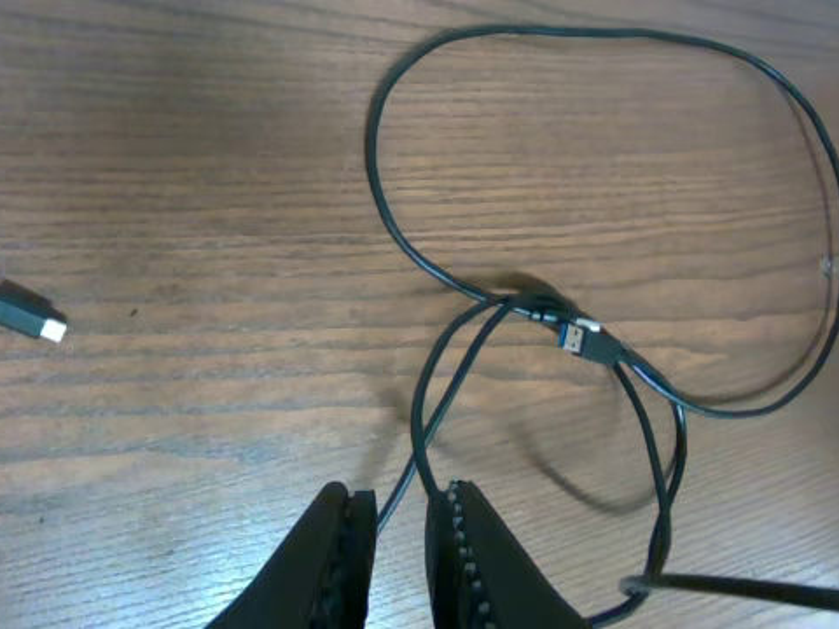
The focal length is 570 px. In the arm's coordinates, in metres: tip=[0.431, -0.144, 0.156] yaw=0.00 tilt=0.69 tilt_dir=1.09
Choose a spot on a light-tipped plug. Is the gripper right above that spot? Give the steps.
Light-tipped plug: pixel (27, 318)
Where the gripper would land: (262, 440)
Offset right in the picture ≈ -0.092 m
Offset up in the picture ≈ 0.047 m
Picture right, in the arm's axes = (cos(yaw), sin(yaw)) = (cos(0.00), sin(0.00)) = (1.000, 0.000)
Picture up, in the arm's axes = (-sin(yaw), cos(yaw)) = (0.000, 1.000)
Move = offset right * picture right + offset up * picture up = -0.092 * (1.000, 0.000) + 0.047 * (0.000, 1.000) = (-0.092, 0.047) m
New position = tip + move = (0.431, -0.144) + (-0.092, 0.047) = (0.339, -0.097) m
Distance to move = sqrt((-0.092)^2 + 0.047^2) = 0.103 m
Lined up (within 0.02 m)? 0.103 >= 0.02, so no
